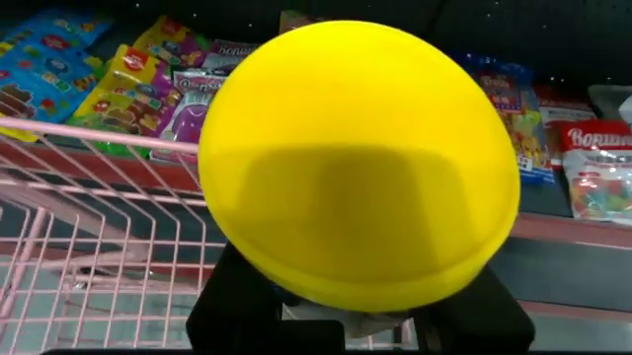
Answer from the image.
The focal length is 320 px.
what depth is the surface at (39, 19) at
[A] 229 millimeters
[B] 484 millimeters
B
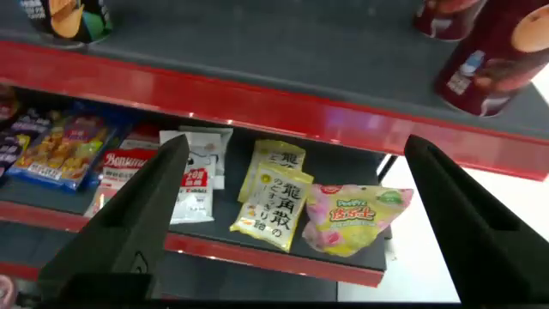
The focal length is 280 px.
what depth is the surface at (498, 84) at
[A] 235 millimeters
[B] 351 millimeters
A
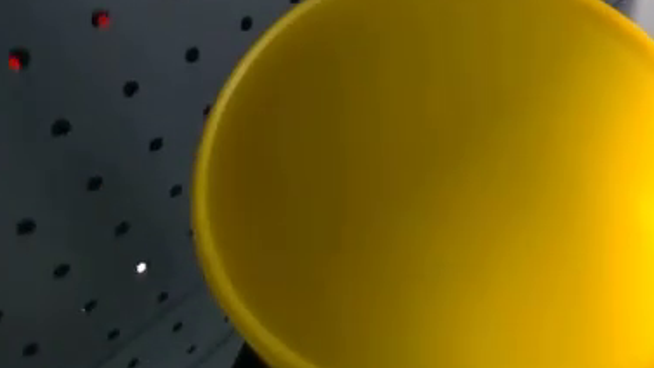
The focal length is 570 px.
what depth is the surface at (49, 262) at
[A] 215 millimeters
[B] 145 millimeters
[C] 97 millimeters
A
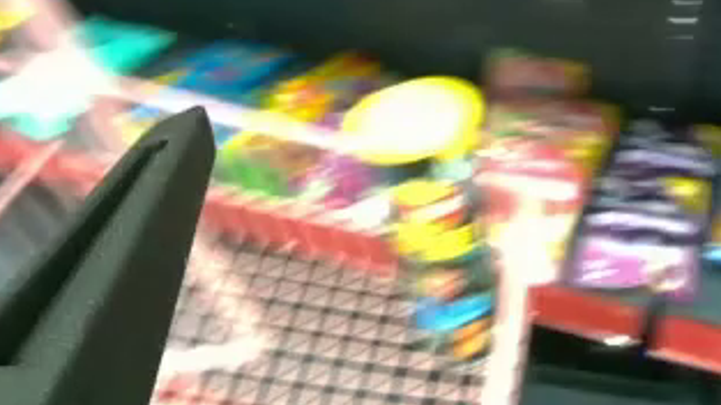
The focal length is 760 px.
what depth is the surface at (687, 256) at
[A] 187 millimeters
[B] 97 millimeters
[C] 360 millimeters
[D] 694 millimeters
D
